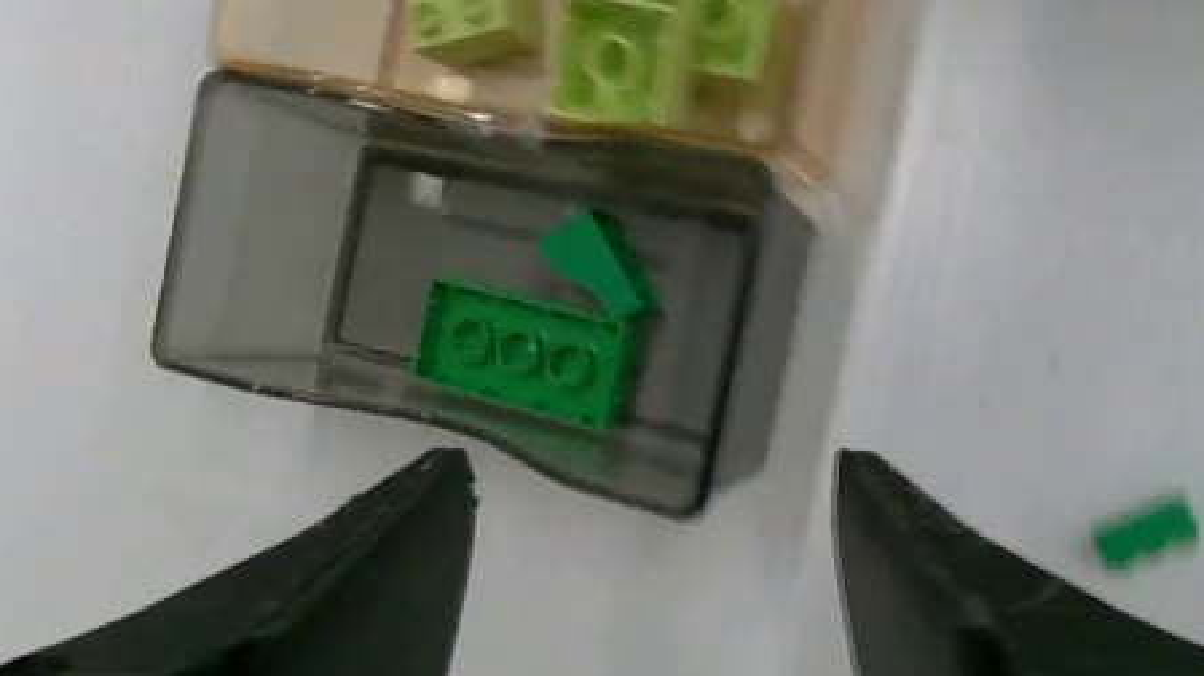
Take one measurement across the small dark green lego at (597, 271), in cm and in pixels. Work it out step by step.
Physical size ≈ 3.1 cm
Edge pixels: (568, 218), (623, 317)
Size in pixels = √((623 − 568)² + (317 − 218)²) = 113 px
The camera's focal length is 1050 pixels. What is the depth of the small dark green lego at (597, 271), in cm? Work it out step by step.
Depth = focal length × physical size ÷ size in pixels = 1050 × 3.1 ÷ 113 = 28.8 cm
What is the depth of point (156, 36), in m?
0.359
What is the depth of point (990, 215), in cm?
27.0
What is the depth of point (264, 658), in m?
0.079
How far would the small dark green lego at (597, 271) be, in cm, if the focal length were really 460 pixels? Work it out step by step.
Depth = focal length × physical size ÷ size in pixels = 460 × 3.1 ÷ 113 = 12.6 cm
